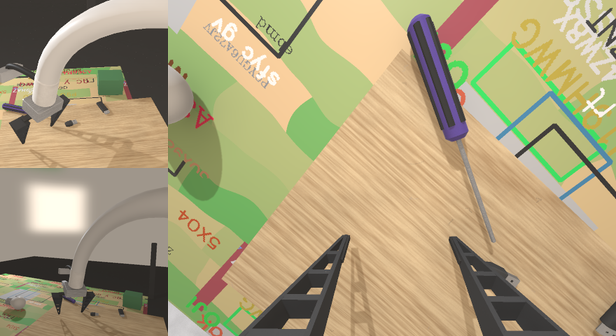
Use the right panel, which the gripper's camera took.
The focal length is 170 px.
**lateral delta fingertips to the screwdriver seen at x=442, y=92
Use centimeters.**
2.5 centimeters to the right

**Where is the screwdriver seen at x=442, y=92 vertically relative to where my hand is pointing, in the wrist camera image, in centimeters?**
10.7 centimeters up

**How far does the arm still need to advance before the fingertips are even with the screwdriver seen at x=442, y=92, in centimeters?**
1.2 centimeters

